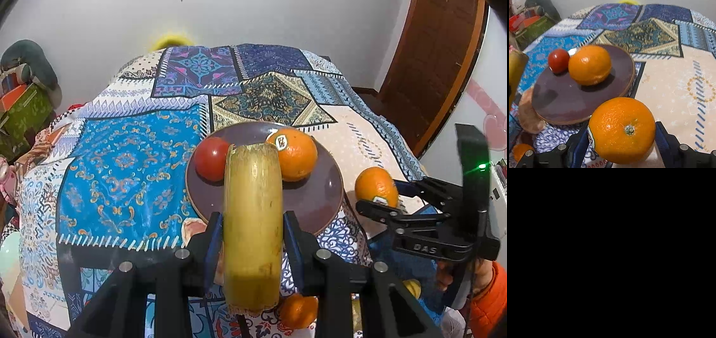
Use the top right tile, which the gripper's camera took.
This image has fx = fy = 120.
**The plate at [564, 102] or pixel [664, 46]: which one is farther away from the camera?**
pixel [664, 46]

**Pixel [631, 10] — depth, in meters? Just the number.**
0.435

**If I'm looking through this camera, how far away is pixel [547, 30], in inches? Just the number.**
50.4

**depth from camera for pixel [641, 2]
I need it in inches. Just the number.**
38.5

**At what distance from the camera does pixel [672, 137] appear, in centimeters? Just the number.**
7.6

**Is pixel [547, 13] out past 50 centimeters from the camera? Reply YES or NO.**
YES.

